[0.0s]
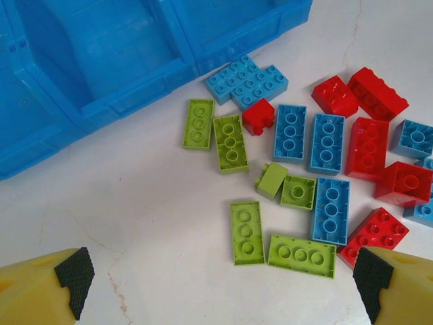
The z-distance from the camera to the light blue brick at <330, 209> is 26.9 cm.
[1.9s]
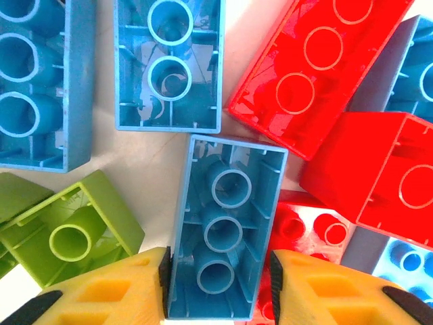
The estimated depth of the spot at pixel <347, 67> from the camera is 9.1 cm.
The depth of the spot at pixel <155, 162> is 10.3 cm.
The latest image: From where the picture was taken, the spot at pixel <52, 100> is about 8.5 cm away.
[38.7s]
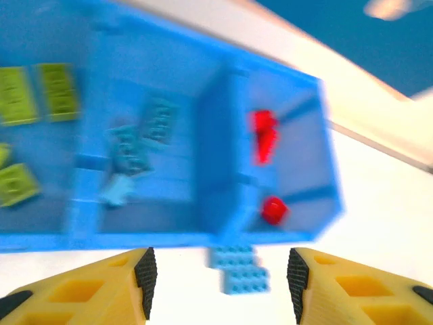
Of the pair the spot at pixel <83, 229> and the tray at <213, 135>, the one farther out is the tray at <213, 135>.
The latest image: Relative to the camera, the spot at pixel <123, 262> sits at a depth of 8.0 cm.
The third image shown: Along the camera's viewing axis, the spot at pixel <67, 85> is 30.6 cm out.
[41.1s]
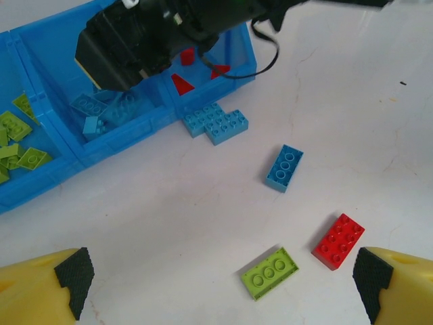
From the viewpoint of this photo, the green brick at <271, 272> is 31.6 cm away.
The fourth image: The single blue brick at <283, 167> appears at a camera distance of 38.0 cm.
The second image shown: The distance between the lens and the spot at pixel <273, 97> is 9.4 cm.
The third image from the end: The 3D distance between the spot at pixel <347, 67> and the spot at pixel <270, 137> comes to 3.6 cm.
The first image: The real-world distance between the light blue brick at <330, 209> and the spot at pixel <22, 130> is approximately 39.9 cm.
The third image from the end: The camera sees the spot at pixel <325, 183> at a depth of 9.6 cm.
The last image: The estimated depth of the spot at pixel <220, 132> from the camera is 40.9 cm.
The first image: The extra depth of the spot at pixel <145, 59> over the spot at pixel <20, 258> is 6.1 cm.
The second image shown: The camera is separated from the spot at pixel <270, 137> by 9.1 cm.
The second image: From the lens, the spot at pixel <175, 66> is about 8.4 cm away.
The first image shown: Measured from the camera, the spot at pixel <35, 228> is 31.6 cm away.
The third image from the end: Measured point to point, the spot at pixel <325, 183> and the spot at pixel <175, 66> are 6.5 cm apart.
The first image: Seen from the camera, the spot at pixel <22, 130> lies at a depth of 35.7 cm.
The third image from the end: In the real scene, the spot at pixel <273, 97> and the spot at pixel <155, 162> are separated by 5.0 cm, point to point.
